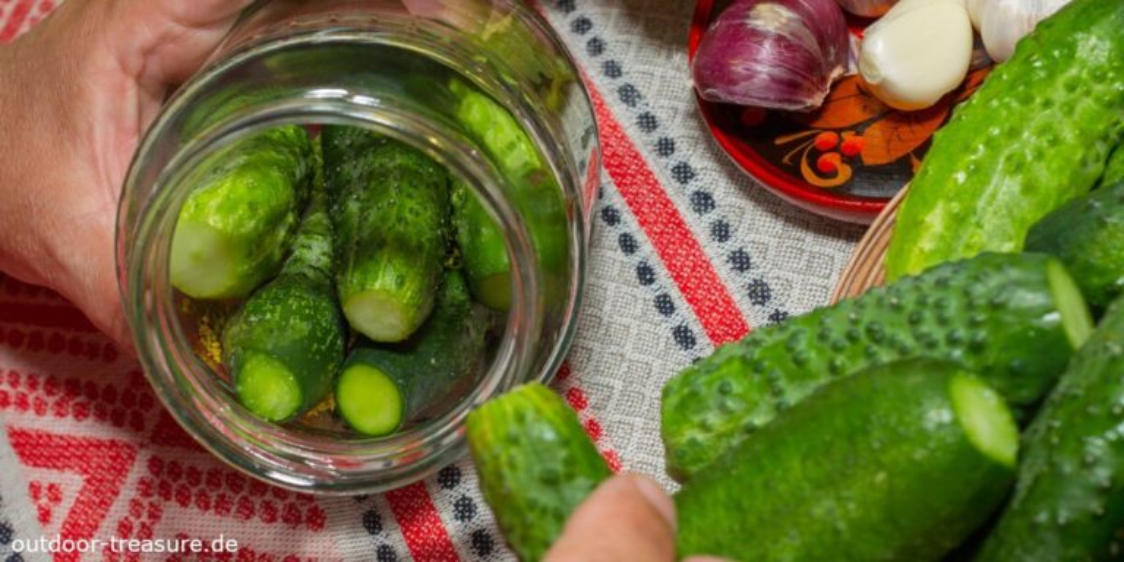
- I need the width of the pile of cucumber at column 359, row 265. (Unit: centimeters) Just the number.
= 8.2
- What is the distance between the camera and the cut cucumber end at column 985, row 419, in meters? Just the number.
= 0.408
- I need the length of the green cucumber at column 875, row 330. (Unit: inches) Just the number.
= 4.1
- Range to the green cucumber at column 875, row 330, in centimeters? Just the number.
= 44.4
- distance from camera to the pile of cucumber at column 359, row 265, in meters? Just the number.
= 0.483
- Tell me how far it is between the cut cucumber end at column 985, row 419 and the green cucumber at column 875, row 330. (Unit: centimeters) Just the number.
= 4.4
